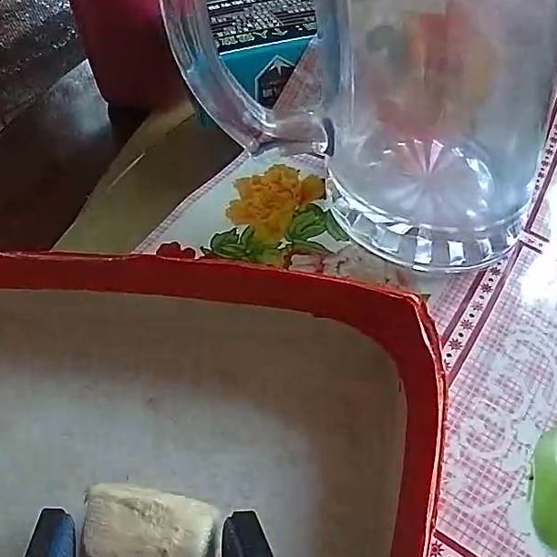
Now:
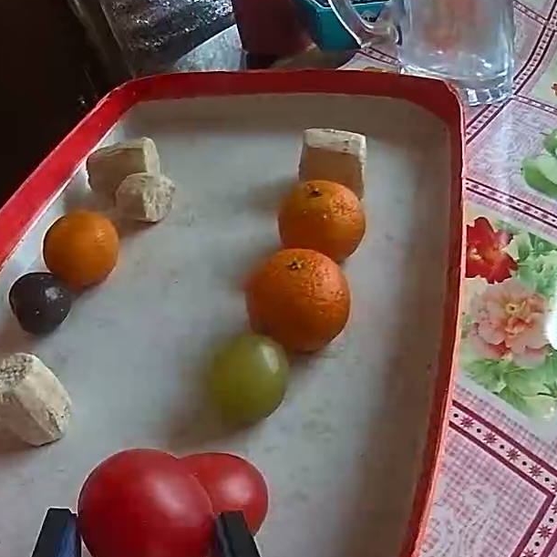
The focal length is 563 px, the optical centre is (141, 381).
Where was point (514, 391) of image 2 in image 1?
out of view
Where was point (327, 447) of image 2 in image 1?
out of view
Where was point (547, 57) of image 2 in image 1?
out of view
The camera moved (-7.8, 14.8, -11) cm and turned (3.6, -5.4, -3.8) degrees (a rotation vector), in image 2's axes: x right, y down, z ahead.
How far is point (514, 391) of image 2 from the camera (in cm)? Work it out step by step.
Match in image 1: out of view, so can't triangulate
Depth ~ 15.8 cm
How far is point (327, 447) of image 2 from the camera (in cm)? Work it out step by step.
Match in image 1: out of view, so can't triangulate
Depth ~ 16.7 cm
